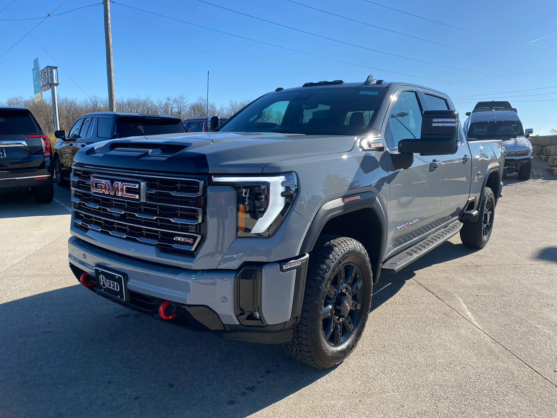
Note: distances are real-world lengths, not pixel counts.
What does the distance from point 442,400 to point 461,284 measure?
7.15ft

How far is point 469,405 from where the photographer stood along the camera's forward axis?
2.35 meters

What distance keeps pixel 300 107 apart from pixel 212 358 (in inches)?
88.4

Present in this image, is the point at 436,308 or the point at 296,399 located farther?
the point at 436,308

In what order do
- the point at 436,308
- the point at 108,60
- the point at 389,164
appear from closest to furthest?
the point at 389,164, the point at 436,308, the point at 108,60

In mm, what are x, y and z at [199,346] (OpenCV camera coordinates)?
(-575, 1006, 2975)

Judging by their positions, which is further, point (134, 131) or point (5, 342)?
point (134, 131)

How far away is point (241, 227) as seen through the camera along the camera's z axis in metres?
2.10

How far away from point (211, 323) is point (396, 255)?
188cm

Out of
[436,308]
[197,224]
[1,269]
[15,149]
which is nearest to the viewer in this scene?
[197,224]

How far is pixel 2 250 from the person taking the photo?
16.7 ft

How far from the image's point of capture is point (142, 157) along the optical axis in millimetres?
2309

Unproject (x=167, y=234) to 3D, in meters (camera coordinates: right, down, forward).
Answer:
(-0.61, 0.14, 2.24)

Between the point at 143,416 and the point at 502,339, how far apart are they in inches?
103

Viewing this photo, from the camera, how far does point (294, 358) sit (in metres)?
2.66

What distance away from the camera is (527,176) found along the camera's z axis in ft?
47.6

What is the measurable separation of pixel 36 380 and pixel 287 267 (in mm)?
1743

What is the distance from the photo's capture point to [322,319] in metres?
2.57

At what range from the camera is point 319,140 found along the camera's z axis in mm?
2629

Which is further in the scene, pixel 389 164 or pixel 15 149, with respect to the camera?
pixel 15 149

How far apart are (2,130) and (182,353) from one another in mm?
6334

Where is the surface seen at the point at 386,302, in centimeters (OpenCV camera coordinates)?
(101, 87, 380)

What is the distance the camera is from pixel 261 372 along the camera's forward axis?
2.67 metres
